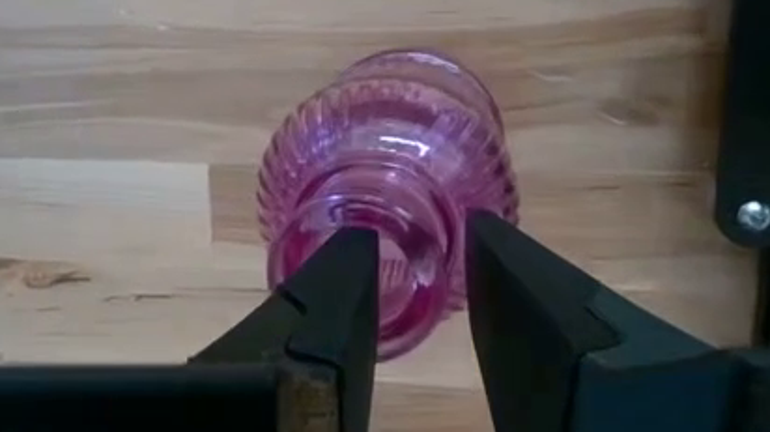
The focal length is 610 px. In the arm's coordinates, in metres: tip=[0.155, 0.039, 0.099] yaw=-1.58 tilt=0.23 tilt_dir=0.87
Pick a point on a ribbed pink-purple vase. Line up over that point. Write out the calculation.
Ribbed pink-purple vase: at (389, 171)
Going straight down, the gripper lands at: (421, 236)
Gap right in the image ≈ -0.007 m
Gap up in the image ≈ 0.010 m
Image right, in the arm's axes = (cos(yaw), sin(yaw)) = (cos(-1.58), sin(-1.58)) = (-0.009, -1.000)
Image up, in the arm's axes = (-sin(yaw), cos(yaw)) = (1.000, -0.009)
Move = gap right × image right + gap up × image up = -0.007 × (-0.009, -1.000) + 0.010 × (1.000, -0.009) = (0.010, 0.007) m
Target = tip + move = (0.155, 0.039) + (0.010, 0.007) = (0.165, 0.046) m
Length of the move = √(0.010² + 0.007²) = 0.012 m
Lined up before the move (within 0.02 m)? 0.012 < 0.02, so yes
